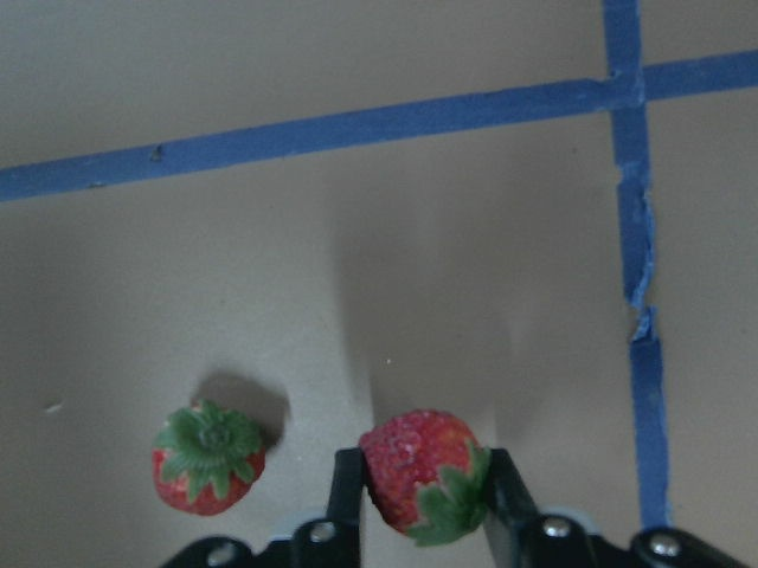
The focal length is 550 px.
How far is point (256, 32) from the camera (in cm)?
15.9
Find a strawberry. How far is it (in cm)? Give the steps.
Position in the image: (428, 462)
Edges: (416, 410), (443, 542)
Apparent size = sqrt((443 - 416)^2 + (542 - 410)^2) = 135 px
Physical size: about 3.3 cm
Distance = focal length * physical size / apparent size = 550 * 3.3 / 135 = 13.4 cm
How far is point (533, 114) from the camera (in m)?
0.16
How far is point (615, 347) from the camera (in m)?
0.17
